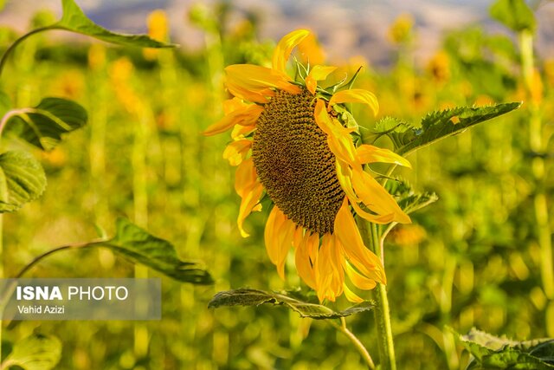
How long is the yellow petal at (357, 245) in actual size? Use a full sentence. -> The object referred to as the yellow petal at (357, 245) is roughly 76 mm long.
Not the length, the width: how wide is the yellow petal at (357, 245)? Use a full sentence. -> In reality, the yellow petal at (357, 245) is 21 mm wide.
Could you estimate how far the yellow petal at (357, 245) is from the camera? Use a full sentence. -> The yellow petal at (357, 245) appears at a camera distance of 908 mm.
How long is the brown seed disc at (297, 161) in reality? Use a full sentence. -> The estimated length of the brown seed disc at (297, 161) is 146 mm.
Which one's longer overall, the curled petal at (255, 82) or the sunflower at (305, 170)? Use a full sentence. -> In reality, between the curled petal at (255, 82) and the sunflower at (305, 170), the bigger object is the sunflower.
